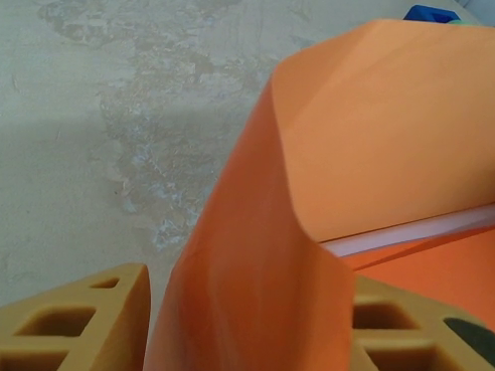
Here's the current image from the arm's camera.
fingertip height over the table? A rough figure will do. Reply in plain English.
The drop is 151 millimetres.
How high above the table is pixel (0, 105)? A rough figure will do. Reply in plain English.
Its height is 0 millimetres.
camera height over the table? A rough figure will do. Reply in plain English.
It's 241 millimetres up.
